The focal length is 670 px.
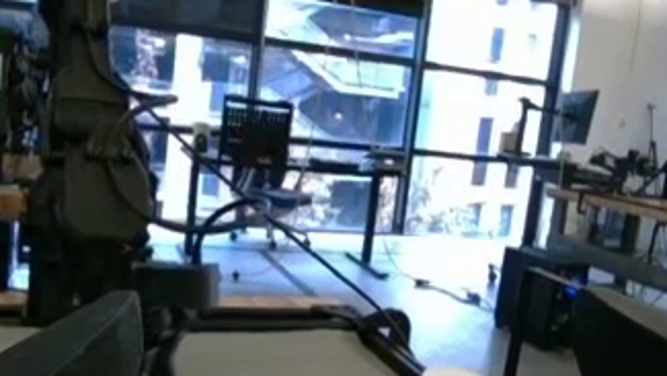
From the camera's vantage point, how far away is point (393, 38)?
4487mm

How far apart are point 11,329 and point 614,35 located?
14.743 ft

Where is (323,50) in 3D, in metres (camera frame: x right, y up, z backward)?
(-0.072, 0.889, -4.376)

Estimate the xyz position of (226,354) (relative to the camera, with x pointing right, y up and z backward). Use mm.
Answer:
(-113, -175, -691)

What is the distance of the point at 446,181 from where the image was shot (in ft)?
14.863

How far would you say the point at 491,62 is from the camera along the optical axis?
4618 millimetres

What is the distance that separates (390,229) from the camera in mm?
4483

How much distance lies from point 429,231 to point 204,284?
408.7cm

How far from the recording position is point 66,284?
489mm

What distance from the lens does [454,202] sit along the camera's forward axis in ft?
14.912

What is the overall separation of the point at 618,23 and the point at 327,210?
2.265 metres

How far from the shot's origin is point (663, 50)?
444.9cm

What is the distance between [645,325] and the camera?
90 mm

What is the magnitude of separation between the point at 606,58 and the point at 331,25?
1813 mm

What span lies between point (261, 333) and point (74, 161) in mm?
364

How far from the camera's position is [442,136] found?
179.90 inches

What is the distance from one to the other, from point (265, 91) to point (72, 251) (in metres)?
3.889

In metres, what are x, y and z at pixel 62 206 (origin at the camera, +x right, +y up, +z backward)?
(-0.190, -0.013, -0.460)
